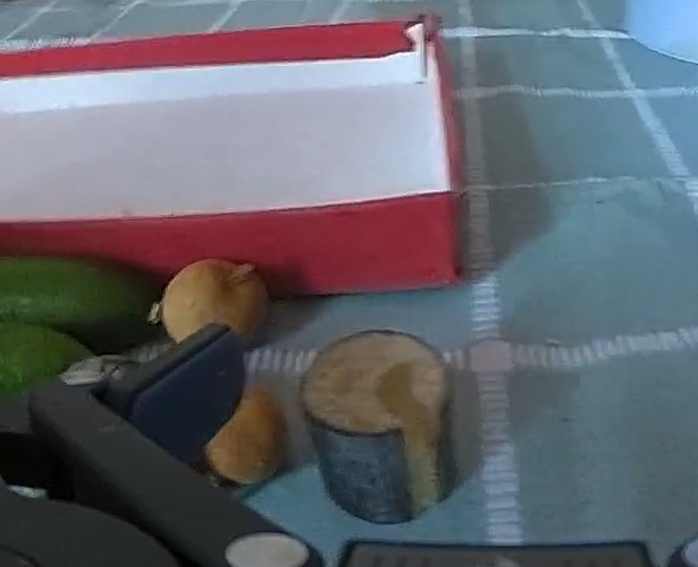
<question>Which has the larger distance to the camera, pixel (386, 72) or pixel (262, 359)?</question>
<answer>pixel (386, 72)</answer>
<question>How much extra depth does pixel (369, 147) have over pixel (298, 319) in cm? Number only.</question>
<answer>9.0</answer>
<question>What depth does the camera see pixel (485, 410) at in cm? Number only.</question>
<answer>21.2</answer>
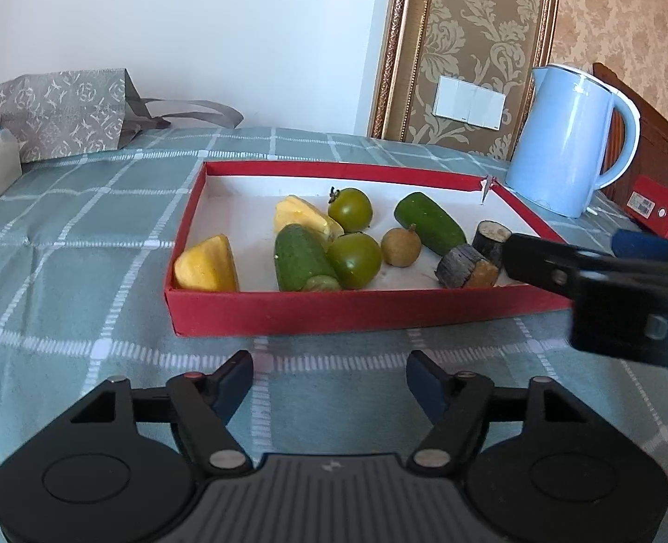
<question>Which has the larger distance to the camera, pixel (550, 284) or pixel (405, 215)?</question>
<answer>pixel (405, 215)</answer>
<question>How much extra depth does pixel (181, 150) have over pixel (552, 262) in cm? Number only.</question>
<answer>31.1</answer>
<question>What depth does the camera see pixel (111, 200) at in cm? Number only.</question>
<answer>28.7</answer>
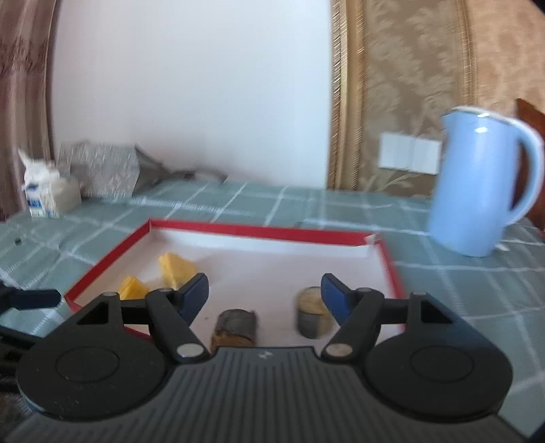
<question>Which has the larger distance to the camera, pixel (180, 123) or pixel (202, 196)?</question>
<answer>pixel (180, 123)</answer>
<question>What depth does the camera see pixel (268, 125) at in cm? Number only.</question>
<answer>70.4</answer>
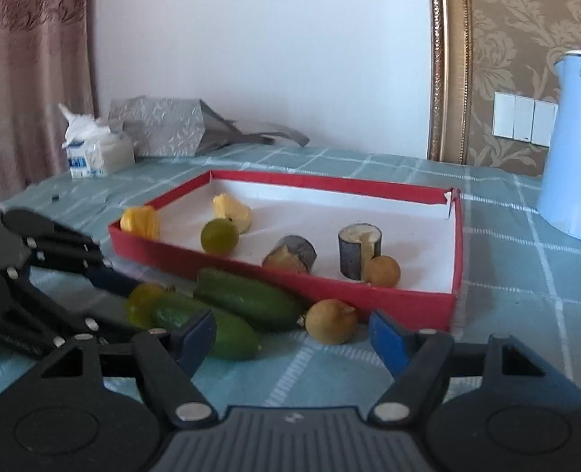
<question>Which has the larger distance to the camera, pixel (541, 290) or pixel (332, 66)?</question>
<answer>pixel (332, 66)</answer>
<question>What depth does the camera see pixel (232, 201) at in cm? Number only.</question>
<answer>35.4</answer>
